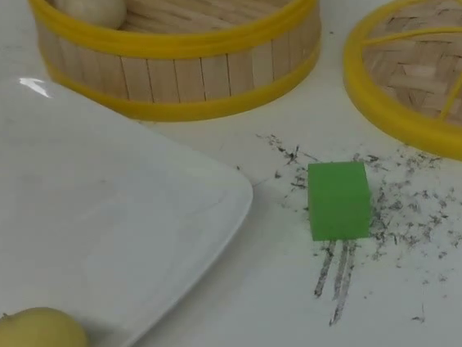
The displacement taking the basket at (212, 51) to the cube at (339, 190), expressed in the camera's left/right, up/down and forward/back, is 3.4 inches to the right, 3.8 inches down and 2.6 inches back.
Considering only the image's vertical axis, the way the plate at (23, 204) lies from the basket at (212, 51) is down.
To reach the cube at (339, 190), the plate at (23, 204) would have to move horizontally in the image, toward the right.
